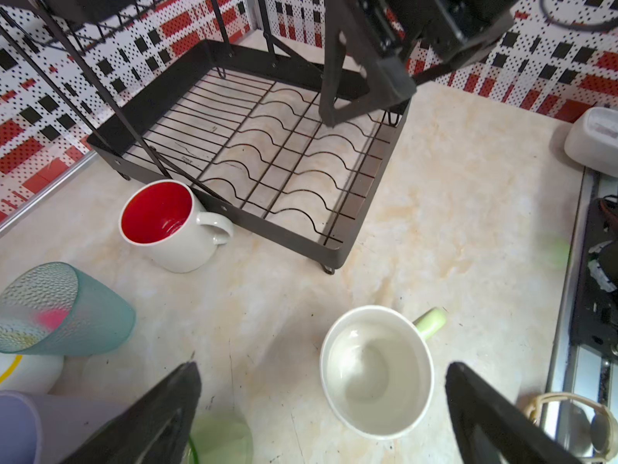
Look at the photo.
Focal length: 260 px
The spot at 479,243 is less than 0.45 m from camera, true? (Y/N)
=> Y
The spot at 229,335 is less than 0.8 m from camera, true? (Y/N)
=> Y
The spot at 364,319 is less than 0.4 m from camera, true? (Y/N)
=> Y
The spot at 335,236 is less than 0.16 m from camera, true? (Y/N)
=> N
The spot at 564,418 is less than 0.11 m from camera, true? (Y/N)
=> N
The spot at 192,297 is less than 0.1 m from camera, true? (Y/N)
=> N
